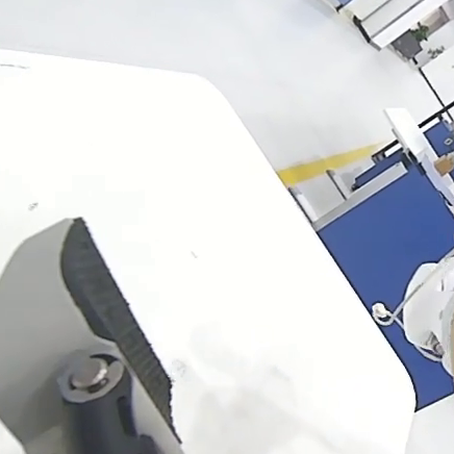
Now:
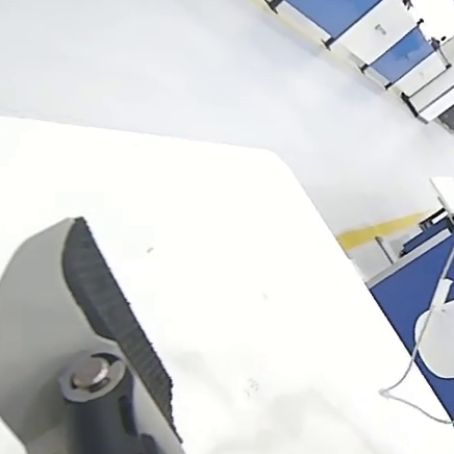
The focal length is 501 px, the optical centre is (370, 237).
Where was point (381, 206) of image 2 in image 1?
[332, 138]
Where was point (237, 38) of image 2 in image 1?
out of view
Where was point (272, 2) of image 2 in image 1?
out of view
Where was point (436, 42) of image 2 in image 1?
out of view
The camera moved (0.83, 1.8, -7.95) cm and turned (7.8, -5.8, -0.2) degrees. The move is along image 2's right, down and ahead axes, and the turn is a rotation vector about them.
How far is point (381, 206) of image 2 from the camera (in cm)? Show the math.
Same point in image 1: (332, 138)
Lens distortion: small
With the camera's turn undone = (332, 138) rotated by (-7.8, 5.8, 0.2) degrees = (383, 208)
Parallax in x = 383 - 381 = 2 px, too small to triangulate
Estimated depth ≈ 387.6 cm
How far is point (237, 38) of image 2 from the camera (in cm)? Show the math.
Same point in image 1: out of view, so can't triangulate
Estimated depth ≈ 326.0 cm
